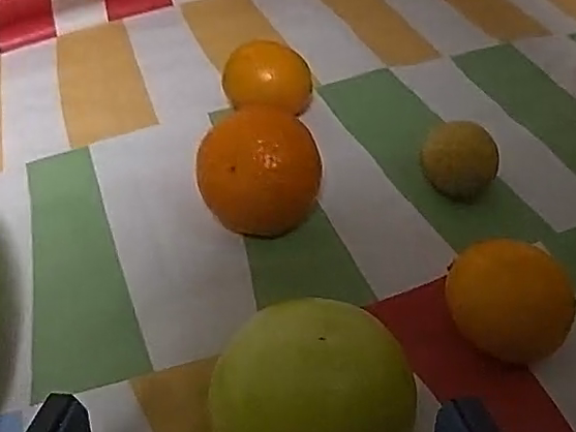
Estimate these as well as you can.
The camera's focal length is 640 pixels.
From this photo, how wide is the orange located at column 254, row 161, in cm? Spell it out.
Four centimetres.
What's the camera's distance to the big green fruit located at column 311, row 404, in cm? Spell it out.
Twelve centimetres.
